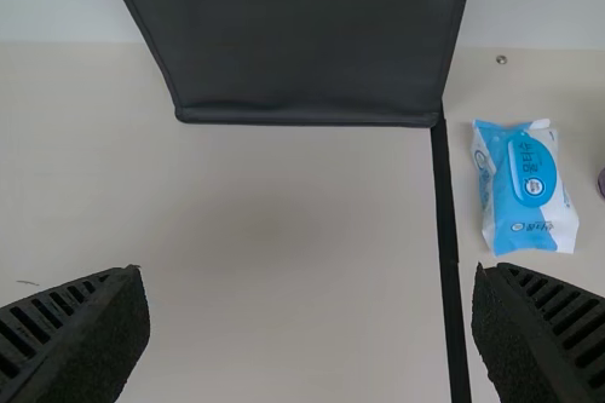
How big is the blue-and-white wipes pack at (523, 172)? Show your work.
Physical size ≈ 12.6 cm
Opposite edges: (517, 125), (533, 249)
Size in pixels = √((533 − 517)² + (249 − 125)²) = 125 px
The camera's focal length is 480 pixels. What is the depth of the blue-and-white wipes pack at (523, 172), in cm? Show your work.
Depth = focal length × physical size ÷ size in pixels = 480 × 12.6 ÷ 125 = 48.4 cm
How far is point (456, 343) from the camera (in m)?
0.44
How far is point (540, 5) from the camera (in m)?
0.54
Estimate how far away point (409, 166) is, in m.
0.52
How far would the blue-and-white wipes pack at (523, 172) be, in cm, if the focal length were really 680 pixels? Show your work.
Depth = focal length × physical size ÷ size in pixels = 680 × 12.6 ÷ 125 = 68.5 cm
